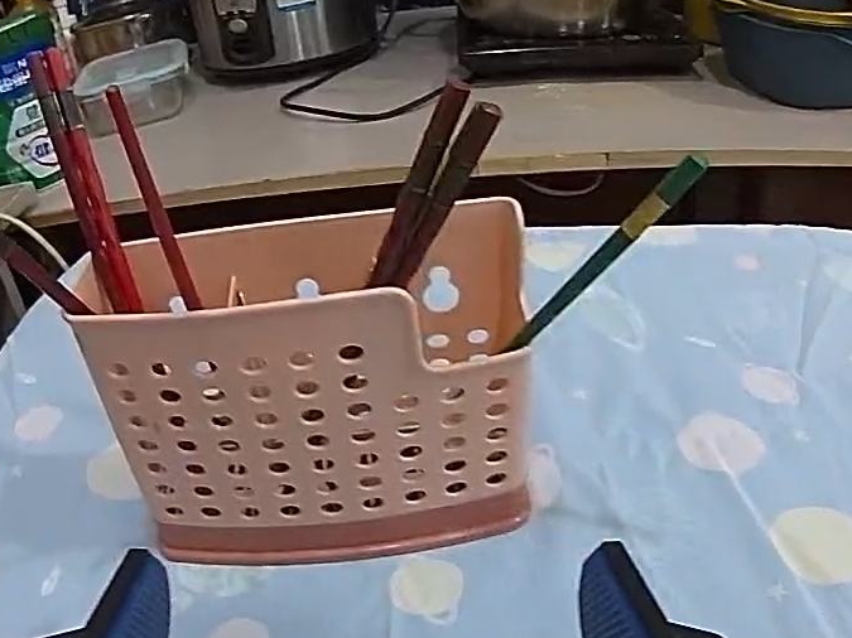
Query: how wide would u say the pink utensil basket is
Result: About 6.9 inches.
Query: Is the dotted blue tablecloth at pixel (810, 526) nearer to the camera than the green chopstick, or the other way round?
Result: The green chopstick.
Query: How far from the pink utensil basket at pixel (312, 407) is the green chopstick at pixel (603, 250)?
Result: About 5.1 inches.
